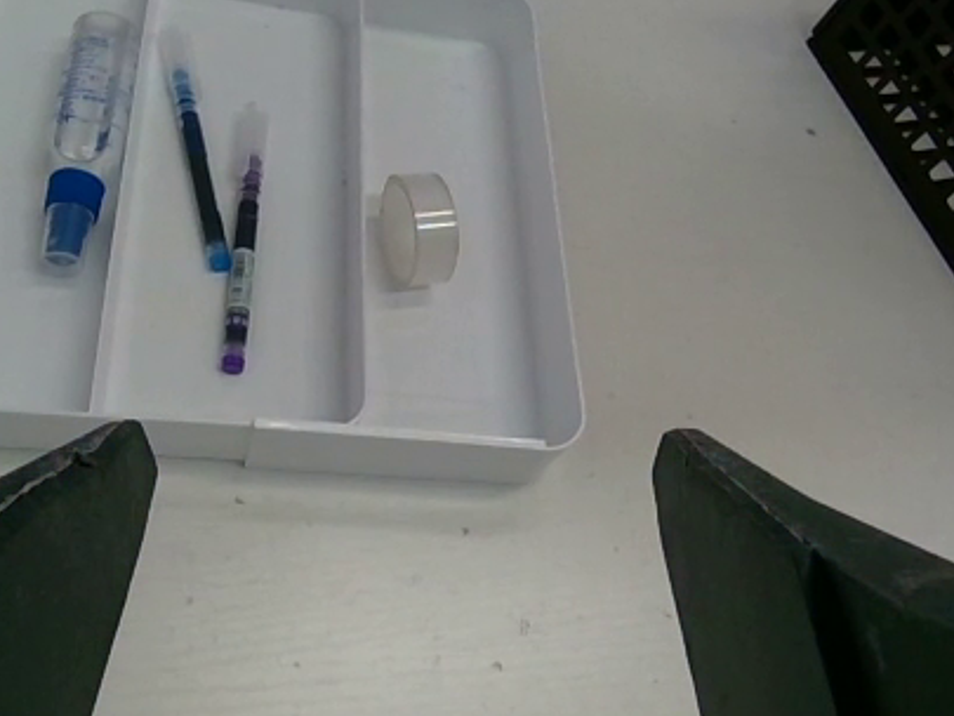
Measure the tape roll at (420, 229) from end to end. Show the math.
Real size ≈ 5.1 cm
Edge pixels: (419, 173), (419, 288)
Size in the image = 288 - 173 = 115 px
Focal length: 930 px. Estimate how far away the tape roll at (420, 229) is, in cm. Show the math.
Depth = focal length · real size / size in the image = 930 · 5.1 / 115 = 41.2 cm
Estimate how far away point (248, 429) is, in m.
0.346
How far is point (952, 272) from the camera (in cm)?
54.8
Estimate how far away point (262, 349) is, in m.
0.400
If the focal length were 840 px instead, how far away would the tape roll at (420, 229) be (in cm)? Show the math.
Depth = focal length · real size / size in the image = 840 · 5.1 / 115 = 37.3 cm
